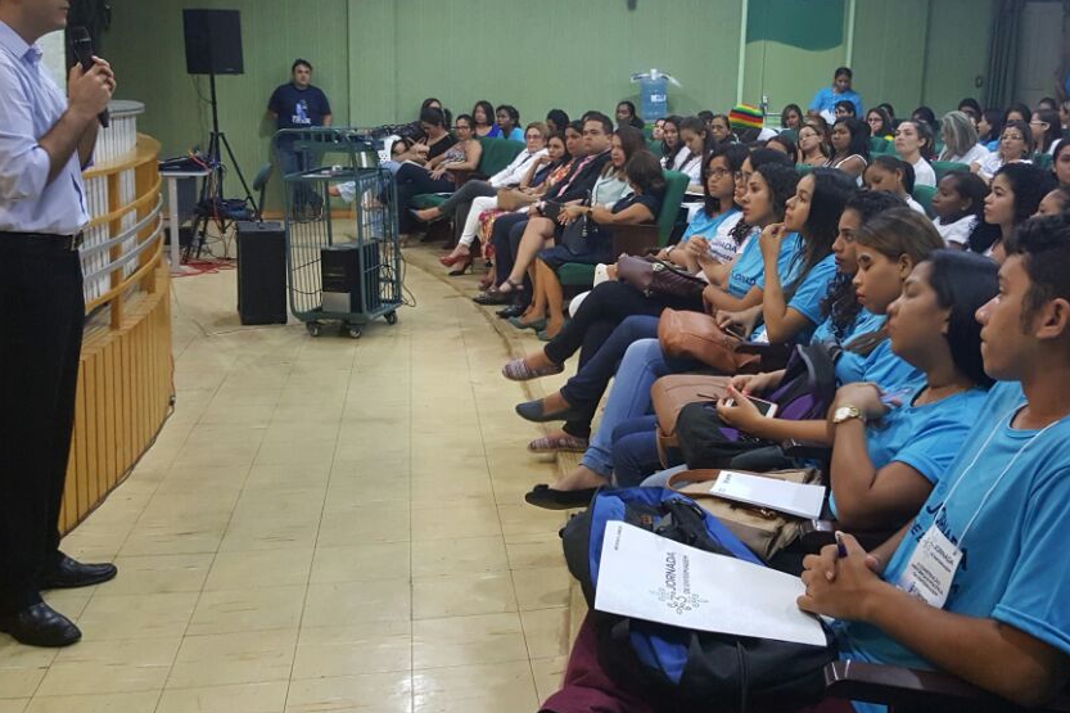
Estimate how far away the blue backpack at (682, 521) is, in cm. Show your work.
Endpoints: (601, 493), (794, 700)
Actual size: about 36.3 cm
Size in the image = sqrt((794 - 601)^2 + (700 - 493)^2) = 283 px
Focal length: about 1150 px
Distance = focal length * actual size / size in the image = 1150 * 36.3 / 283 = 147.5 cm
